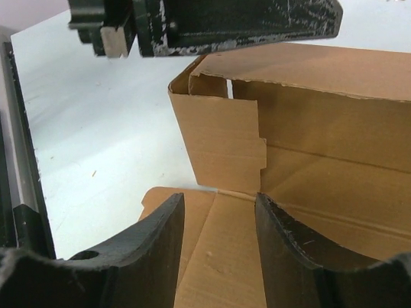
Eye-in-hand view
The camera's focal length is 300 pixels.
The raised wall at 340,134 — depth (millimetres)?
203 mm

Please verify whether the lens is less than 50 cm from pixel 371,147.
Yes

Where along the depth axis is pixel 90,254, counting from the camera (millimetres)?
76 mm

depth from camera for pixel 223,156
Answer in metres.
0.191 m

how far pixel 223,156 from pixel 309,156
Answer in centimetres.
8.0 cm

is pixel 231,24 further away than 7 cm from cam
Yes

